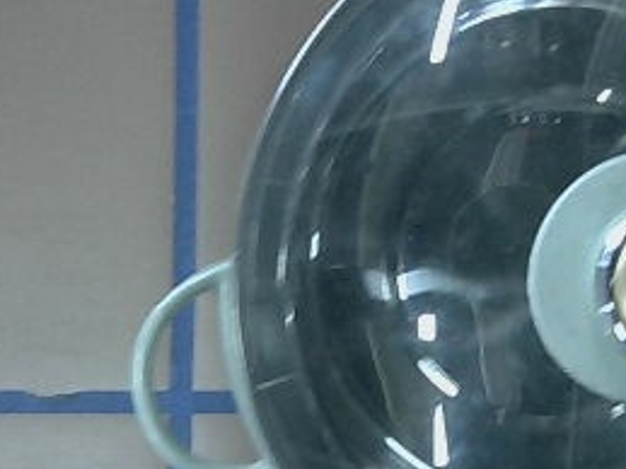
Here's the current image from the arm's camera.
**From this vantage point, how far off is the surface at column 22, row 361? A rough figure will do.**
The surface at column 22, row 361 sits about 47 centimetres away.

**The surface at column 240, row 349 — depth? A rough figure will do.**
Roughly 35 centimetres.

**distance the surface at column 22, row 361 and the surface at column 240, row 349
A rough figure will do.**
Approximately 16 centimetres.

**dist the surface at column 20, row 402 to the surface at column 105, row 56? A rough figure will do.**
Close to 15 centimetres.

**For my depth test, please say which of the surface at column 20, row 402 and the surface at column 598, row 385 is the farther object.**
The surface at column 20, row 402.

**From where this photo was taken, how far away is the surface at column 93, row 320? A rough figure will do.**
47 centimetres, roughly.

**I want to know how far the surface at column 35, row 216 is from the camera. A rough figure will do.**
Its depth is about 47 centimetres.

